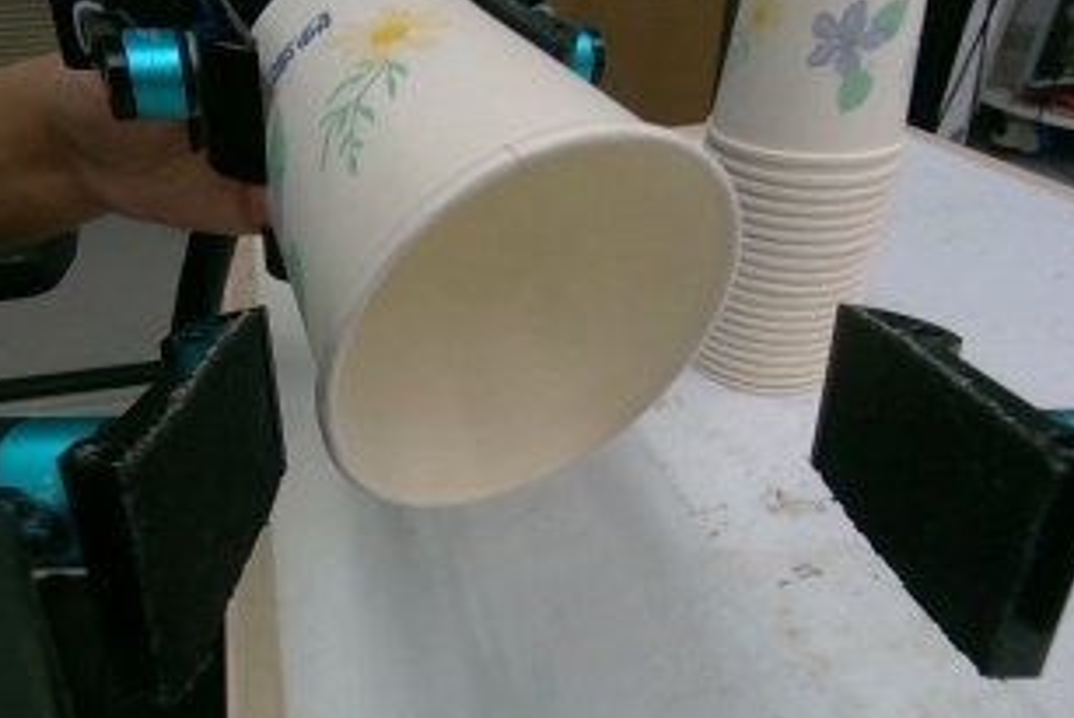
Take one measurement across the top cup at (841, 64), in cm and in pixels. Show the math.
Physical size ≈ 6.1 cm
Edges: (725, 64), (914, 64)
Apparent size = 914 − 725 = 189 px
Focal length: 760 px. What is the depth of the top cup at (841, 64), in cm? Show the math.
Distance = focal length × physical size / apparent size = 760 × 6.1 / 189 = 24.5 cm
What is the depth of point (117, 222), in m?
2.084
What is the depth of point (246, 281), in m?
0.422
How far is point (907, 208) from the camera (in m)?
0.477
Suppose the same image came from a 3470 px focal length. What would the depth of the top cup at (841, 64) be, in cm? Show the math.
Distance = focal length × physical size / apparent size = 3470 × 6.1 / 189 = 112.0 cm
